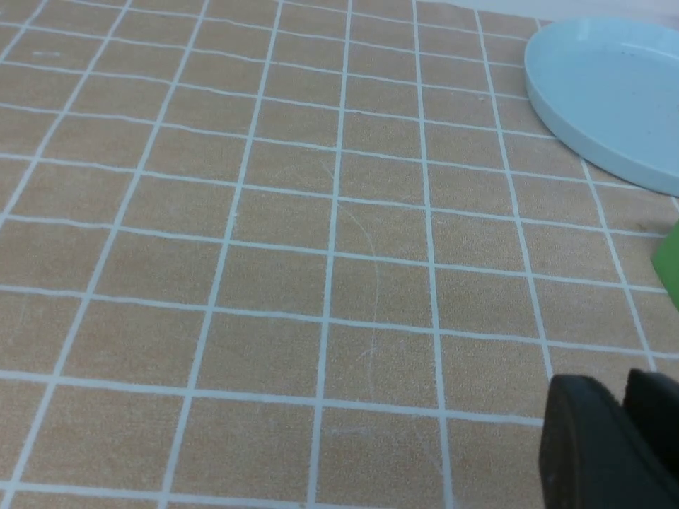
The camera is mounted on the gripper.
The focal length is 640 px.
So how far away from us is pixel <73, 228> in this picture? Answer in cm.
The camera is 29.0 cm from pixel <73, 228>.

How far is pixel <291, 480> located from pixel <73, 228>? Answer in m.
Just about 0.152 m.

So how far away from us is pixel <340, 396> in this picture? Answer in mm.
I'd say 245 mm.

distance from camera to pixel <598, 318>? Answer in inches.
It's 11.4 in away.

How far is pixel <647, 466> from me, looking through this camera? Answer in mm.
It's about 88 mm away.

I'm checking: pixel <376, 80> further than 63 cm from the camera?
no

